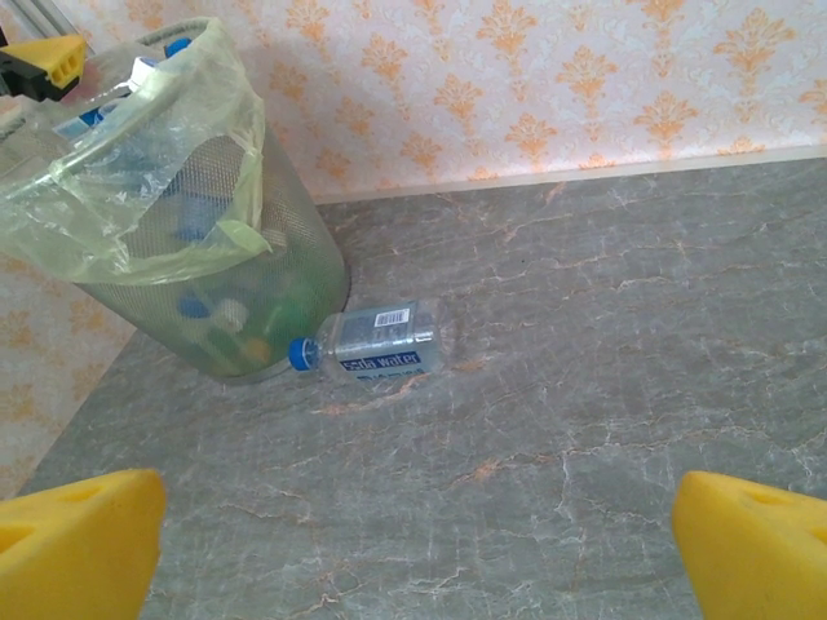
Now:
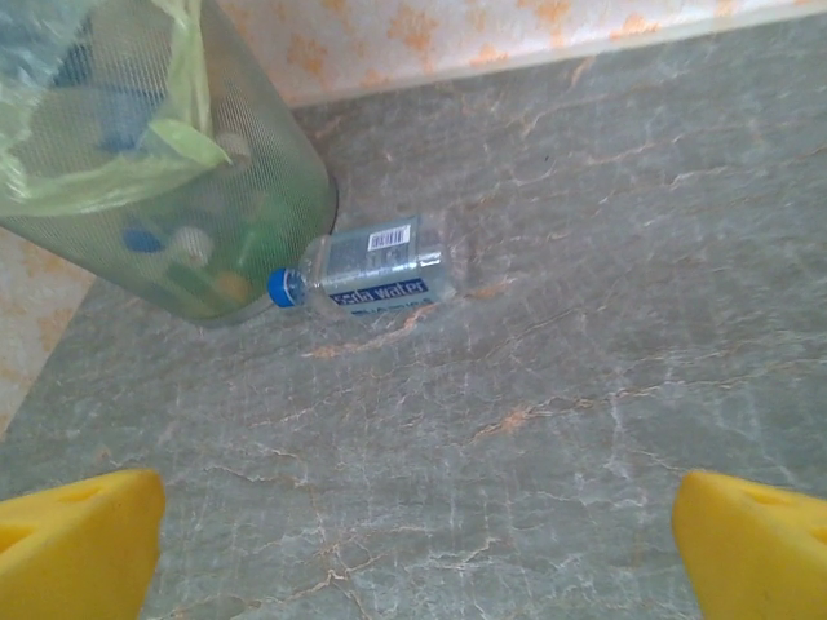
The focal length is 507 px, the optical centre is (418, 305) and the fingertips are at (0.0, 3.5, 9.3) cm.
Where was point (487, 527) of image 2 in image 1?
[458, 558]
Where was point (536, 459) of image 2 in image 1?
[501, 503]
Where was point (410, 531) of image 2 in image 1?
[394, 561]
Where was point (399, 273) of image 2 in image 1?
[399, 346]
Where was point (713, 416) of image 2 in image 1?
[640, 471]
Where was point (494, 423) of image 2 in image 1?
[468, 472]
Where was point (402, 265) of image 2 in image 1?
[401, 340]
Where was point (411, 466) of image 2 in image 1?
[398, 507]
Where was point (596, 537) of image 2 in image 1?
[545, 568]
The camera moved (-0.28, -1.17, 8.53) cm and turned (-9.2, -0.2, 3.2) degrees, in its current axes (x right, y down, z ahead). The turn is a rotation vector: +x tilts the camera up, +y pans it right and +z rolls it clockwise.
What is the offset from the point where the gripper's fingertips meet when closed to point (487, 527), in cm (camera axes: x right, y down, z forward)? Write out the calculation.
Same point in image 1: (458, 558)
Lens distortion: small
Corrected for the turn = (458, 558) rotated by (9.2, 0.2, -3.2) degrees = (468, 461)
Shift in y = 461 - 527 = -66 px
Pixels from centre = 461 - 305 = 156 px
Depth = (focal length * move down - pixels from centre * move ahead) / shift = (507 * (-1.17) - 156 * 8.53) / (-66) = (-593.19 - 1330.68) / (-66) = -1923.87 / (-66) = 29.1 cm
Right of the camera = (x - centre x) * depth / focal length = (487 - 418) * 29.1 / 507 = 4.0 cm
Down from the camera = (y - centre y) * depth / focal length = (527 - 305) * 29.1 / 507 = 12.7 cm
Offset = (right, down, depth) - fingertips = (4.0, 12.7, 29.1) - (0.0, 3.5, 9.3) = (4.0, 9.2, 19.8) cm
If I closed now, would that point be between the fingertips? no
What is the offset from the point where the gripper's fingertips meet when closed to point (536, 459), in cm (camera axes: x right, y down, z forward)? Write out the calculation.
Same point in image 1: (501, 503)
Lens distortion: small
Corrected for the turn = (501, 503) rotated by (9.2, 0.2, -3.2) degrees = (507, 409)
Shift in y = 409 - 459 = -50 px
Pixels from centre = 409 - 305 = 104 px
Depth = (focal length * move down - pixels from centre * move ahead) / shift = (507 * (-1.17) - 104 * 8.53) / (-50) = (-593.19 - 887.12) / (-50) = -1480.31 / (-50) = 29.6 cm
Right of the camera = (x - centre x) * depth / focal length = (536 - 418) * 29.6 / 507 = 6.9 cm
Down from the camera = (y - centre y) * depth / focal length = (459 - 305) * 29.6 / 507 = 9.0 cm
Offset = (right, down, depth) - fingertips = (6.9, 9.0, 29.6) - (0.0, 3.5, 9.3) = (6.9, 5.5, 20.3) cm
If I closed now, would that point be between the fingertips? no
